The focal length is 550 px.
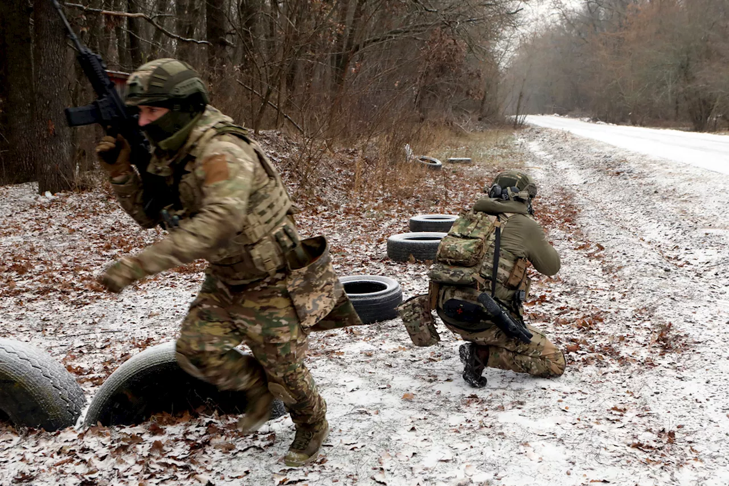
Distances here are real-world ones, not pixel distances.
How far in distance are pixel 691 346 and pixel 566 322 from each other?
113 centimetres

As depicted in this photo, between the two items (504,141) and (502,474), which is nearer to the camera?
(502,474)

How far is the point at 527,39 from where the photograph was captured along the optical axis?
2400cm

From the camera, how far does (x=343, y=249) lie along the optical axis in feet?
27.8

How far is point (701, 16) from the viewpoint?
109ft

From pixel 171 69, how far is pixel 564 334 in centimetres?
418

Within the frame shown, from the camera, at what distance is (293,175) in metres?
12.4

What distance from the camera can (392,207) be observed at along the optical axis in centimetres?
1162

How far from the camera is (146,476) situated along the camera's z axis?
314 cm

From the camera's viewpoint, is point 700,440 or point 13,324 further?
point 13,324

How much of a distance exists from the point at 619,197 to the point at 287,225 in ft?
35.8

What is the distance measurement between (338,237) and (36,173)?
291 inches

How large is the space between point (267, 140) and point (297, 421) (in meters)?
10.8

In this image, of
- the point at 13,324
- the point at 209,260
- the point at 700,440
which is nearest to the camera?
the point at 209,260

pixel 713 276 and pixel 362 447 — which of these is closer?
pixel 362 447

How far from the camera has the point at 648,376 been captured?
427 centimetres

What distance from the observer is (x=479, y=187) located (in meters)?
14.3

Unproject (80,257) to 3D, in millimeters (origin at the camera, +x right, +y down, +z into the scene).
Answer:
(-4176, 209, 8109)

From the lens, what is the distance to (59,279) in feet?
23.3

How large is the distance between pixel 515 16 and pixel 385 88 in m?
7.92

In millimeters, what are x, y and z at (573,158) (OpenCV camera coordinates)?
(7513, -3025, 19828)

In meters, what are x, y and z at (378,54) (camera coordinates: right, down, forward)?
(0.45, -6.09, 17.86)

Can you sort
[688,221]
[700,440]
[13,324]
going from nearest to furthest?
[700,440] → [13,324] → [688,221]
